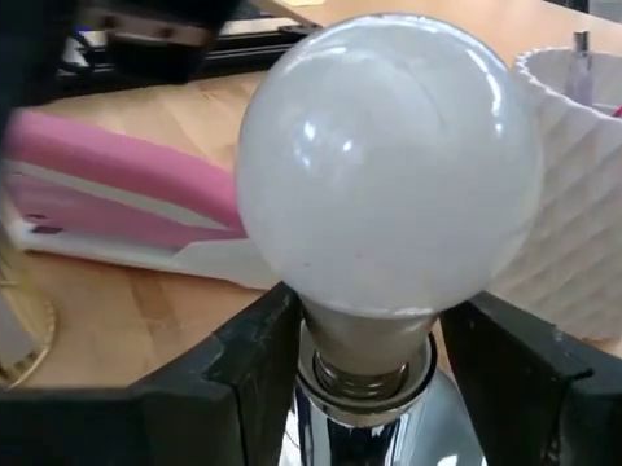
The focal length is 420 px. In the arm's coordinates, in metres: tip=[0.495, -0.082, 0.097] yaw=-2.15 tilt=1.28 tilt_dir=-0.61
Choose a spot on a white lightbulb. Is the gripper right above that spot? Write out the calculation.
White lightbulb: pixel (391, 170)
Spot straight below the gripper: (343, 464)
Offset right in the picture ≈ -0.008 m (measured parallel to the ground, though from here the point appears right of the landing spot)
Offset up in the picture ≈ -0.027 m (measured parallel to the ground, though from here the point appears above the landing spot)
Picture right, in the arm's axes = (cos(yaw), sin(yaw)) = (cos(-2.15), sin(-2.15)) = (-0.547, -0.837)
Picture up, in the arm's axes = (-sin(yaw), cos(yaw)) = (0.837, -0.547)
Move = offset right · picture right + offset up · picture up = -0.008 · (-0.547, -0.837) + (-0.027) · (0.837, -0.547) = (-0.018, 0.021) m
New position = tip + move = (0.495, -0.082) + (-0.018, 0.021) = (0.477, -0.061) m
Length of the move = √((-0.018)² + 0.021²) = 0.028 m
Lined up (within 0.02 m)? 0.028 ≥ 0.02, so no
